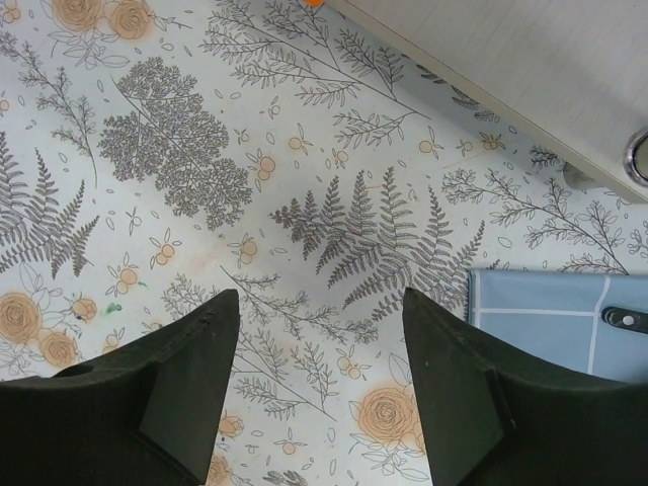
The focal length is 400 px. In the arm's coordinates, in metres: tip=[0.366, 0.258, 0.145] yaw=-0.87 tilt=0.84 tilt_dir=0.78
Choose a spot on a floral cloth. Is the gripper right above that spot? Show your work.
Floral cloth: pixel (250, 147)
Spot straight below the gripper: (340, 268)
Gap right in the image ≈ -0.062 m
Gap up in the image ≈ 0.084 m
Image right, in the arm's axes = (cos(yaw), sin(yaw)) = (cos(-0.87), sin(-0.87)) = (0.645, -0.764)
Image up, in the arm's axes = (-sin(yaw), cos(yaw)) = (0.764, 0.645)
Move = gap right · image right + gap up · image up = -0.062 · (0.645, -0.764) + 0.084 · (0.764, 0.645) = (0.024, 0.102) m
New position = tip + move = (0.366, 0.258) + (0.024, 0.102) = (0.390, 0.360) m
Length of the move = √(0.024² + 0.102²) = 0.105 m
Lined up (within 0.02 m)? 0.105 ≥ 0.02, so no
